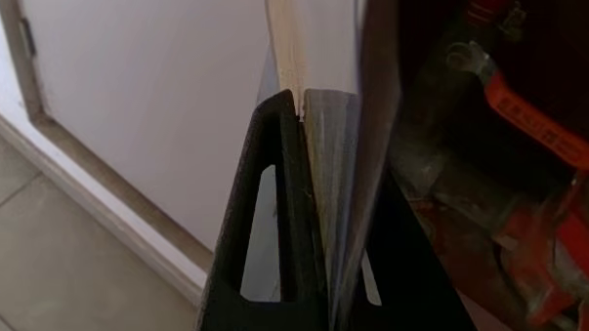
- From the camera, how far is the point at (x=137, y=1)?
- The point at (x=137, y=1) sits about 82.7 centimetres away.
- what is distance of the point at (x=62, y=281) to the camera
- Approximately 134.9 centimetres.
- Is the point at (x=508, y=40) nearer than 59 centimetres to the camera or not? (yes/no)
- Yes
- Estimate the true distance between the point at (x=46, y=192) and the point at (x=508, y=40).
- Close to 129.1 centimetres.
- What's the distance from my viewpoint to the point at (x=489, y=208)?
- Depth: 47.1 centimetres.
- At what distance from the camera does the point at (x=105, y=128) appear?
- The point at (x=105, y=128) sits about 118.1 centimetres away.
